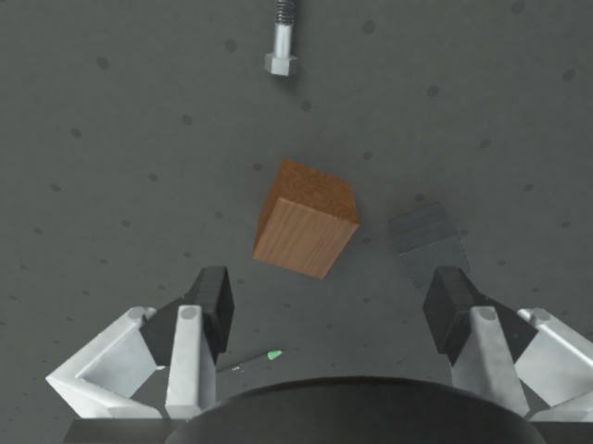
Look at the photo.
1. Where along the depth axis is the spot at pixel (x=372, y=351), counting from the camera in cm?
29.5 cm.
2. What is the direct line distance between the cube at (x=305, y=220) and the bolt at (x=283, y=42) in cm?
7.7 cm.
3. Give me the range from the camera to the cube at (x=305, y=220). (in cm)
15.5 cm.
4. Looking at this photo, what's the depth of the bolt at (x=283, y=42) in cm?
13.8 cm.
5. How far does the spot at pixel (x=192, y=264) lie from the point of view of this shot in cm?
23.3 cm.
